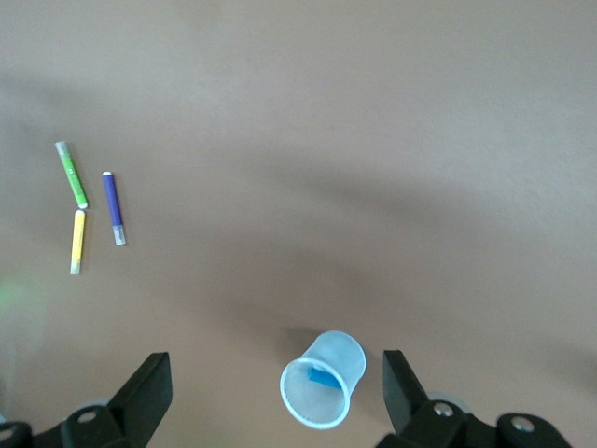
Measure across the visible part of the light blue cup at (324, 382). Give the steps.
Actual span ≈ 12.6 cm
Edge pixels: (292, 415), (360, 347)
Apparent span = √((360 - 292)² + (415 - 347)²) = 96 px
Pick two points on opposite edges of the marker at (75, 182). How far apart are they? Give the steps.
Actual span ≈ 13.2 cm
Edge pixels: (60, 142), (84, 207)
Apparent span = √((84 - 60)² + (207 - 142)²) = 69 px
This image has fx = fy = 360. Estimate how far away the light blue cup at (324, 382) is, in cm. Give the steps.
Depth = focal length × actual span / apparent span = 360 × 12.6 / 96 = 47.2 cm
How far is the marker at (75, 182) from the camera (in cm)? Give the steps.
Depth = focal length × actual span / apparent span = 360 × 13.2 / 69 = 68.9 cm
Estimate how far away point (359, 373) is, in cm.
48.6
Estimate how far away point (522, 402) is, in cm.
43.4
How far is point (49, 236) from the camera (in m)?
0.742
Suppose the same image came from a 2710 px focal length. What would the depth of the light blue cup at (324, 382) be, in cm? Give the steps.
Depth = focal length × actual span / apparent span = 2710 × 12.6 / 96 = 355.7 cm
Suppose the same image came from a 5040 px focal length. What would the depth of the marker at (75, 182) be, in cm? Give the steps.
Depth = focal length × actual span / apparent span = 5040 × 13.2 / 69 = 964.2 cm
